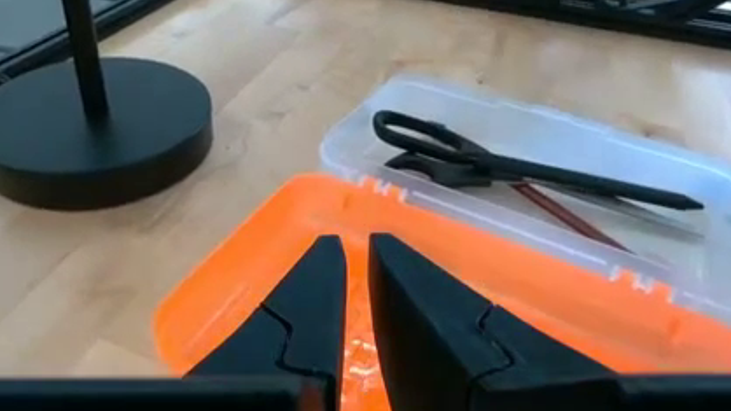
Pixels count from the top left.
For the next grasp on the pencil near (555, 207), shift left or shift right?
[A] left [B] right
B
find the forward offset of the pencil near (555, 207) from the fingertips along the gripper's axis
[A] 8.3 inches [B] 2.3 inches [C] 1.2 inches [D] 4.4 inches
A
